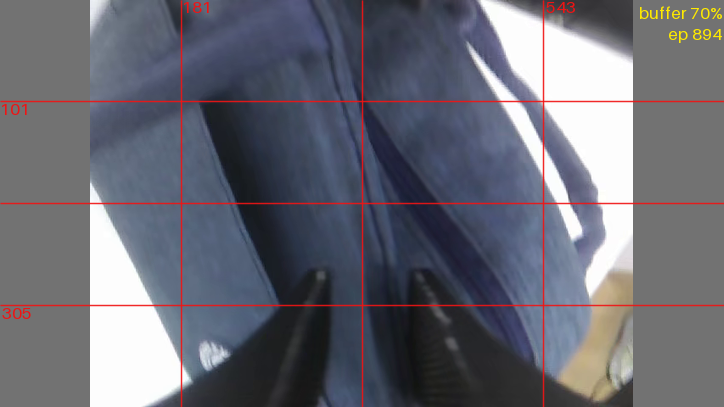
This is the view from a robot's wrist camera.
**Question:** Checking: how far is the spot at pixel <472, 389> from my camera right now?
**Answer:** 6.5 cm

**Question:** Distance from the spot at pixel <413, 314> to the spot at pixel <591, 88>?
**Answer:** 46.7 cm

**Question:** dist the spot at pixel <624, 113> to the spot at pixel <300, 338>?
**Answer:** 54.9 cm

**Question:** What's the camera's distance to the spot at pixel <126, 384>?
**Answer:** 26.3 cm

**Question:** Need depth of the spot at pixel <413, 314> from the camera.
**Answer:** 10.5 cm

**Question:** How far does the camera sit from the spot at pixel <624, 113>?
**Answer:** 50.4 cm

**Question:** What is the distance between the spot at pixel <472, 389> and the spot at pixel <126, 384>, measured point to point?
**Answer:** 27.3 cm

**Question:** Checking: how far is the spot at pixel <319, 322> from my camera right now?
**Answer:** 9.6 cm

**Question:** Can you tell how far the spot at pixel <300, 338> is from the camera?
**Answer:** 8.1 cm

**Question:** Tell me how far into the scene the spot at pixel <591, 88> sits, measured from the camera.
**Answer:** 47.5 cm

